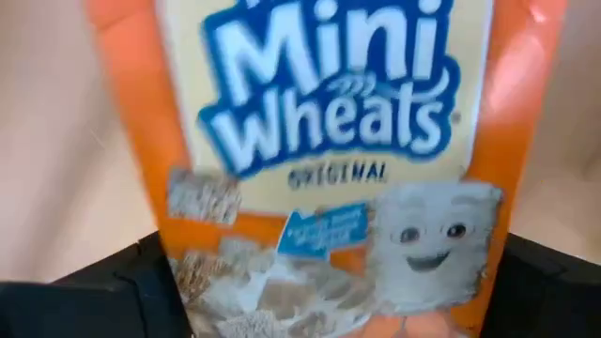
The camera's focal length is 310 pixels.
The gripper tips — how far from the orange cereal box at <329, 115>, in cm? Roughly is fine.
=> 6 centimetres.
